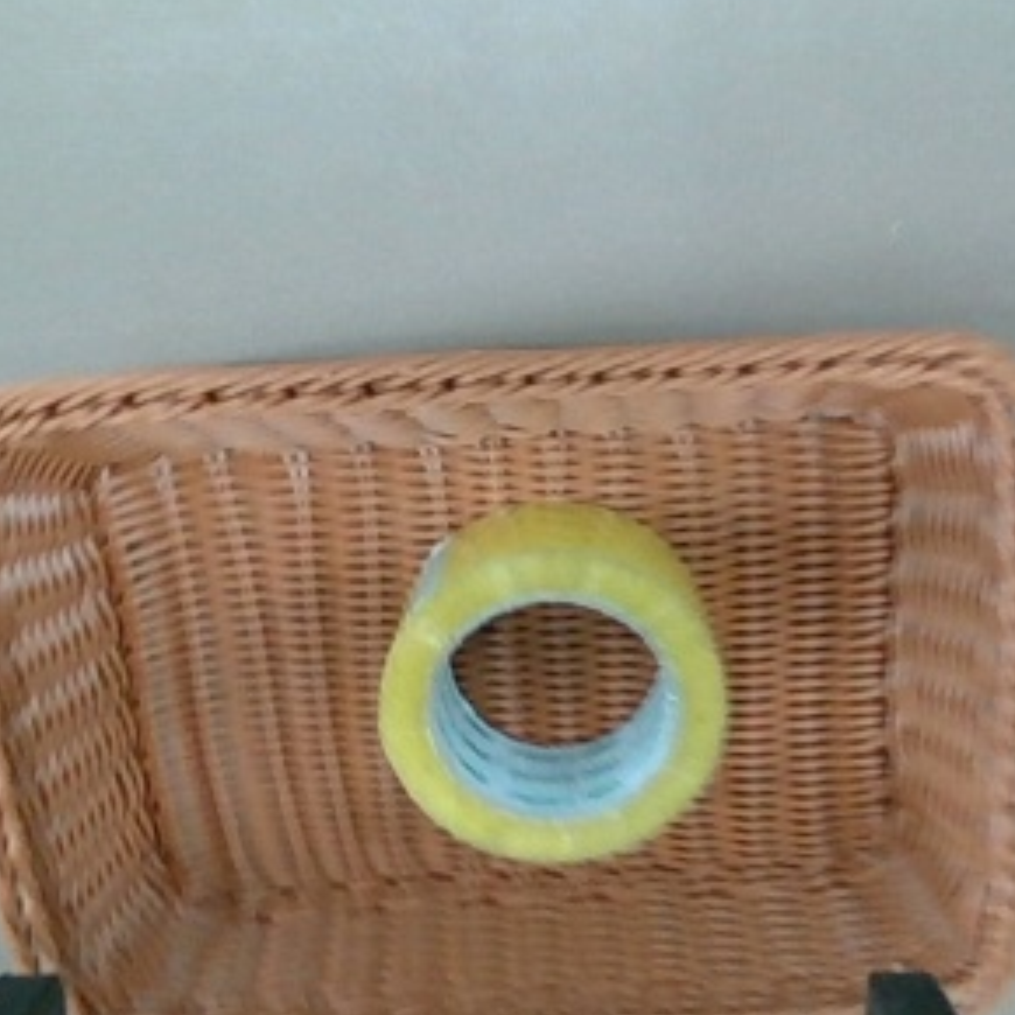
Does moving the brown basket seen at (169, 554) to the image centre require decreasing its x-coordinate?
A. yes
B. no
B.
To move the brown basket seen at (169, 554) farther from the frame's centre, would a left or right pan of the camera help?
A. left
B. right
B.
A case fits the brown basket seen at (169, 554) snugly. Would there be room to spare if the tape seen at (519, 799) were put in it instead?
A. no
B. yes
B.
